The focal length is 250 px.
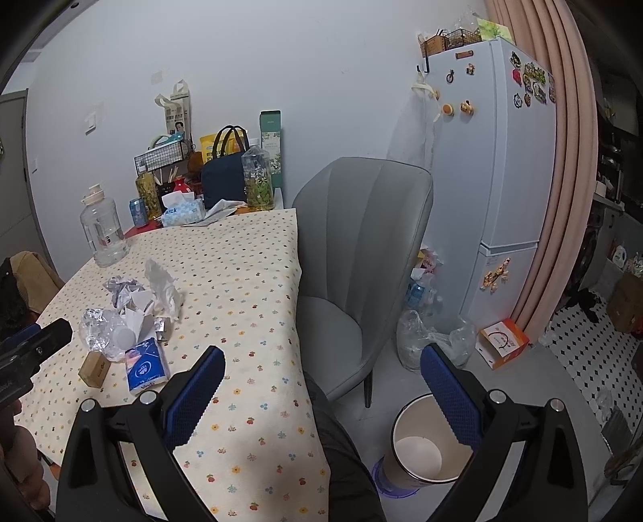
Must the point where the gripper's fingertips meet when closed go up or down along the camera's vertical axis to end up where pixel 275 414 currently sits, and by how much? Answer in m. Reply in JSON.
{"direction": "down", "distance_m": 0.098}

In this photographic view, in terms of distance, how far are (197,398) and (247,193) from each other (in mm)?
730

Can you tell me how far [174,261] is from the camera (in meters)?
0.485

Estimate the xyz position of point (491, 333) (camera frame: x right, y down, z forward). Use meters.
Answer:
(0.868, 0.295, 1.022)

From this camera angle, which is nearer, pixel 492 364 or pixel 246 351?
pixel 246 351

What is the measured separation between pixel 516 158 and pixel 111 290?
1193 mm

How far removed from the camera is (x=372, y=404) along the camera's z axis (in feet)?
2.992

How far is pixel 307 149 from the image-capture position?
103.4 centimetres

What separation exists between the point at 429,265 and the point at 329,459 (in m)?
1.120

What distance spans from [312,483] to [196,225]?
702 millimetres

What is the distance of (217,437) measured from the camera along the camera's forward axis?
181mm

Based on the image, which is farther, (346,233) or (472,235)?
(472,235)

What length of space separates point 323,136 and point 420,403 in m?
1.103

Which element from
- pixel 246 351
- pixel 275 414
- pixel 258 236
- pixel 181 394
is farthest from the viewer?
pixel 258 236

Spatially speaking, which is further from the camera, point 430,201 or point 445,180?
point 445,180

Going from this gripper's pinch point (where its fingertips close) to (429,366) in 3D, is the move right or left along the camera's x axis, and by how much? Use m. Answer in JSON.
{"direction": "right", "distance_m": 0.047}

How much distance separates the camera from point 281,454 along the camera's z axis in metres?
0.176

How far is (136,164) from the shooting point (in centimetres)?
78.5

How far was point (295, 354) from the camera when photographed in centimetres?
29.7

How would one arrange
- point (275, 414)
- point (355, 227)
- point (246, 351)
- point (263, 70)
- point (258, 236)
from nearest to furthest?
point (275, 414)
point (246, 351)
point (258, 236)
point (355, 227)
point (263, 70)

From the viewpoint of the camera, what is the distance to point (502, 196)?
0.681 m

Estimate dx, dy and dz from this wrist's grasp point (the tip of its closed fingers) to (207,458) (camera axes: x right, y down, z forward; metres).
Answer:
(-0.104, 0.129, 0.031)

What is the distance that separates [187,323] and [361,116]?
3.658ft

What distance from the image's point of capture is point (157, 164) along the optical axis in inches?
32.24

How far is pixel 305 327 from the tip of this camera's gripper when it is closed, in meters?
0.605

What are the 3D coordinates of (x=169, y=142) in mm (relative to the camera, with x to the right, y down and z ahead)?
(-655, -573, 798)

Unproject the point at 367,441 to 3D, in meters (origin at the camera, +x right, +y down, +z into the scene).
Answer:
(0.173, 0.633, 0.775)
